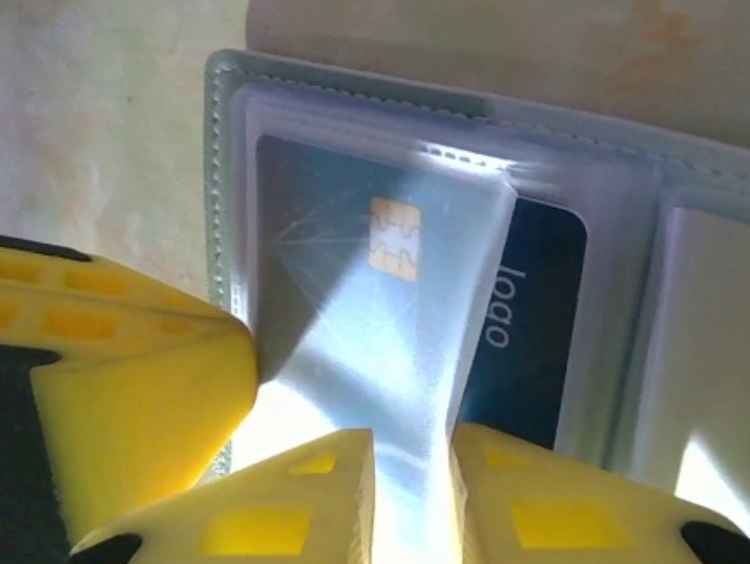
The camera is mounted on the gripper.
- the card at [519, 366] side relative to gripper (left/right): Right
